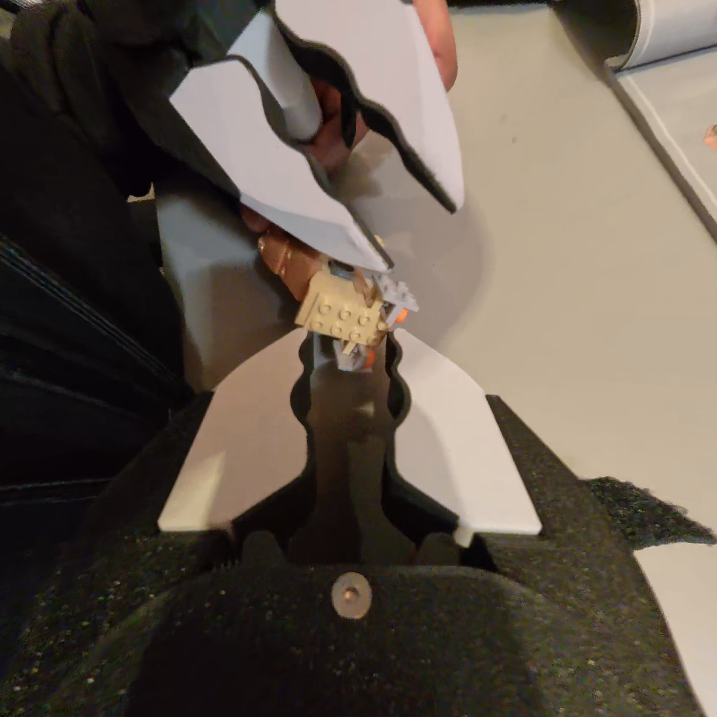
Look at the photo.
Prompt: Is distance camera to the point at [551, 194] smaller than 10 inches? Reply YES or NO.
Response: YES

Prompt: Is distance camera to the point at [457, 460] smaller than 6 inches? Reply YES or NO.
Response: YES

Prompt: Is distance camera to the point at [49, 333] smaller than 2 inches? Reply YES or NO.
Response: NO

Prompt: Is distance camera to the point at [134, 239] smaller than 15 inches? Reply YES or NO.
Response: YES

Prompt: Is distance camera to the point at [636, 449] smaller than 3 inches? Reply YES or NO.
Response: NO

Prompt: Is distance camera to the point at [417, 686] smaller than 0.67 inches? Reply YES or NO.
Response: NO

